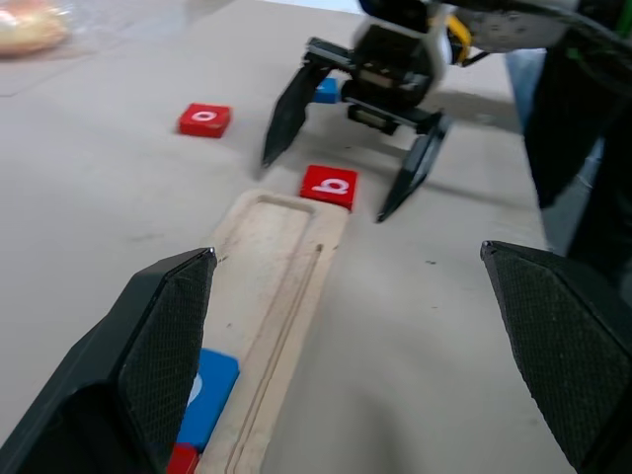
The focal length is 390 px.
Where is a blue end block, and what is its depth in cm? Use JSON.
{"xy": [218, 370], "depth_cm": 13.1}
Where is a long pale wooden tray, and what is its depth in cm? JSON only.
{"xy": [275, 242], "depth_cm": 19.5}
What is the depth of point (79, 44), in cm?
38.3
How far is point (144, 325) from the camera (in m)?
0.064
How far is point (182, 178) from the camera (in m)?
0.232
